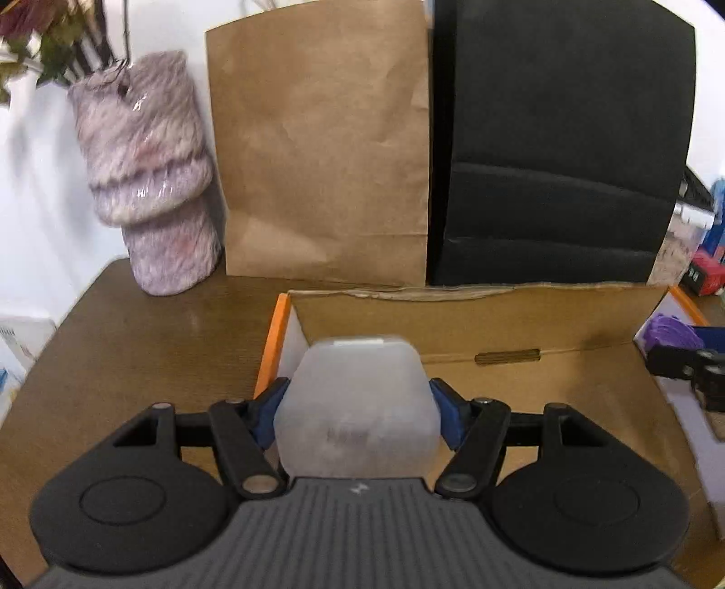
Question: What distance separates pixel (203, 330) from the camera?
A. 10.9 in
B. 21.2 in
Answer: A.

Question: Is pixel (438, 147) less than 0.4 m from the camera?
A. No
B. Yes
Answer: B.

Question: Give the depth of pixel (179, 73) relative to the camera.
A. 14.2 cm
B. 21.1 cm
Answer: B.

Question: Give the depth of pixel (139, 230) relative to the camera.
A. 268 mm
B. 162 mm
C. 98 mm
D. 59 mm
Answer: A.

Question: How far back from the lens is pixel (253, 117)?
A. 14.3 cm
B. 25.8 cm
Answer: B.

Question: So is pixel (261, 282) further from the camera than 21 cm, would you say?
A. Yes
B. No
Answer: A.

